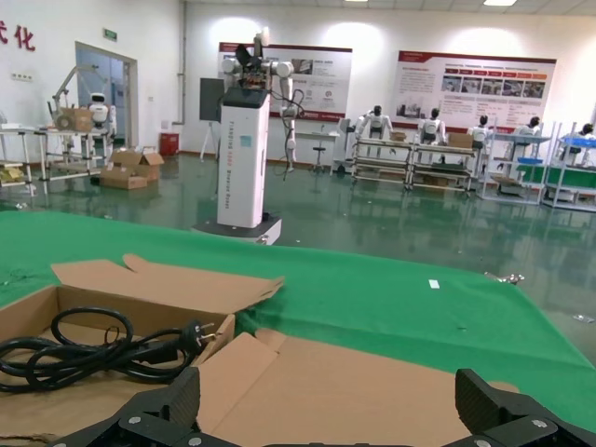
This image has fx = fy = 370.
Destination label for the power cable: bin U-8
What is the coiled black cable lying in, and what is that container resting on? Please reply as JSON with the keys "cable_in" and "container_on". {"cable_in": "open cardboard box", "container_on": "green cloth-like surface"}
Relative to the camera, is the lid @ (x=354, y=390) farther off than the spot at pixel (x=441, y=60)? Nope.
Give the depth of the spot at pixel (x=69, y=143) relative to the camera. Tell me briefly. Roughly 485 centimetres.
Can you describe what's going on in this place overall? This looks like a robotics lab or workshop with a shiny green floor, white walls and large posters. Several white and black humanoid-looking robots stand near tables and shelves along the back, and a tall white machine with arms stands closer in. In the foreground, two dark gripper fingers reach in over a green surface holding an open cardboard box with a black power cable.
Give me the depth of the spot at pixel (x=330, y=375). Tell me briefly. The camera is 41 centimetres from the spot at pixel (x=330, y=375).
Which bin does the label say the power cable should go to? The label says it should go to bin U-8.
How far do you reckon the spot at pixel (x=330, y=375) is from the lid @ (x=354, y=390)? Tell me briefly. I get 3 centimetres.
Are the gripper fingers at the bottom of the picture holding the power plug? No, the gripper fingers aren't holding the plug.
